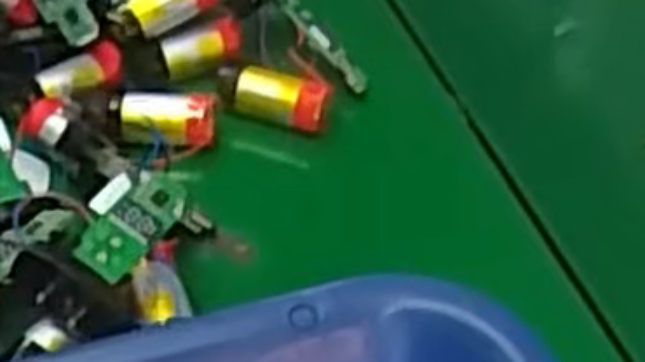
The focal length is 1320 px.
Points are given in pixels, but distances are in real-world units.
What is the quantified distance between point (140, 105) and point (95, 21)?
3.0 cm

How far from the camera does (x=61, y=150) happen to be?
0.369 m

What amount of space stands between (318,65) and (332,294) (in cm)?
11.7

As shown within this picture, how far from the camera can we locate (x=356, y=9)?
1.665ft

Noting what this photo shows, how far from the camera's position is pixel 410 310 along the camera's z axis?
330 millimetres

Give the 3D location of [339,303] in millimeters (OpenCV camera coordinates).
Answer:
(4, 30, 329)

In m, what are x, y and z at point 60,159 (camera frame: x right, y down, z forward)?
(-0.074, -0.006, 0.372)

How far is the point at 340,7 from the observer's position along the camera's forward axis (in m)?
0.509

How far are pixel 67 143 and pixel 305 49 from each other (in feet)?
0.315

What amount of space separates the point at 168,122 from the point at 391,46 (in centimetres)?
13.9

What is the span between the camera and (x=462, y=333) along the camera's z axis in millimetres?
330

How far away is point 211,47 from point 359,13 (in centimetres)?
9.2

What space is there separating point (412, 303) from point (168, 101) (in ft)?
0.386

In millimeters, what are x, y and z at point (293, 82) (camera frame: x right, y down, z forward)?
(-9, -31, 416)

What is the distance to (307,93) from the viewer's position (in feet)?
1.347

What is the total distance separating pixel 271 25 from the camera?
46.3cm

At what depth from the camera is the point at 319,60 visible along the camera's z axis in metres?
0.424

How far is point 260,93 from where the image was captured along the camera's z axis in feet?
1.363
